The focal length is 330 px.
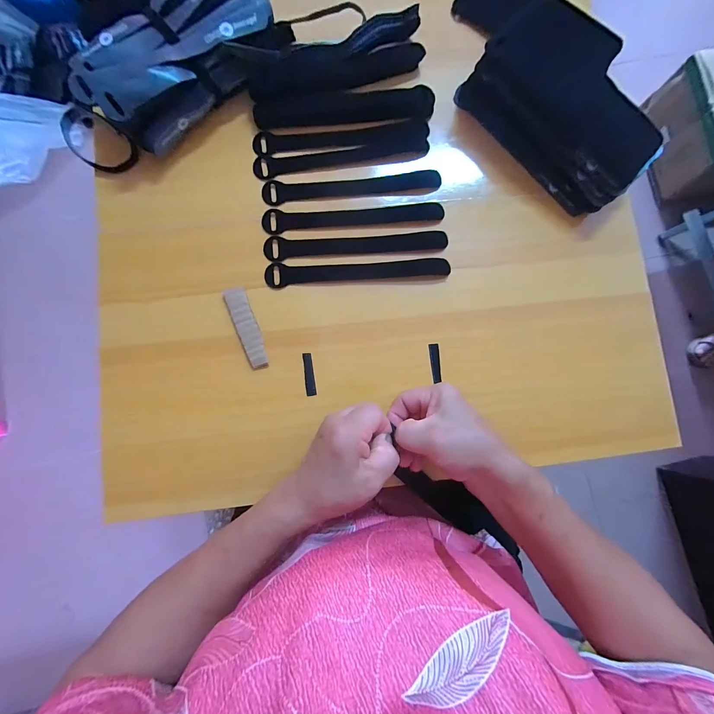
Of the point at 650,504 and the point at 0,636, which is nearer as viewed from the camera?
the point at 650,504

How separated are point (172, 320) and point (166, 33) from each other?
0.28 meters

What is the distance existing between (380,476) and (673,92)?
128.6cm

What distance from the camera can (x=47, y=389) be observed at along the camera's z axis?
906 mm

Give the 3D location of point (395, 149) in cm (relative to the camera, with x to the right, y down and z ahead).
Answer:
(4.5, -24.0, 38.0)

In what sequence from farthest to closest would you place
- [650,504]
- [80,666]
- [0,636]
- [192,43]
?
[0,636] → [650,504] → [192,43] → [80,666]

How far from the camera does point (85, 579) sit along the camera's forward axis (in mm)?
1096

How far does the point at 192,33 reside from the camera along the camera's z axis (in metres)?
0.33

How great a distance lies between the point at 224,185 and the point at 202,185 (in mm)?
23

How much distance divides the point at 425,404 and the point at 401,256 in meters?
0.17

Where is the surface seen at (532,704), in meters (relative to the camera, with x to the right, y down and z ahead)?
(0.088, 0.174, 0.165)

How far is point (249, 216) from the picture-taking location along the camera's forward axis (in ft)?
1.31

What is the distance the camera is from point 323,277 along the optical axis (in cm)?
36.1

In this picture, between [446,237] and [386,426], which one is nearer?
[386,426]

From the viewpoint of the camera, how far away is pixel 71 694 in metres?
0.21

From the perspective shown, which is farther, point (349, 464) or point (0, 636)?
point (0, 636)

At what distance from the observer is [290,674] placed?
0.553 ft

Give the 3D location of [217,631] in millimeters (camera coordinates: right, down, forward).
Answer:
(-87, 172, 206)

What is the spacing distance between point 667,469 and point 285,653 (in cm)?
114.7

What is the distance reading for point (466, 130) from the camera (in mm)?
384

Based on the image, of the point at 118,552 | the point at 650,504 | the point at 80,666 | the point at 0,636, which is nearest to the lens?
the point at 80,666

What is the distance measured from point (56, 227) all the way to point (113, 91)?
0.83 meters

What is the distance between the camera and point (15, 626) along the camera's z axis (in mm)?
946
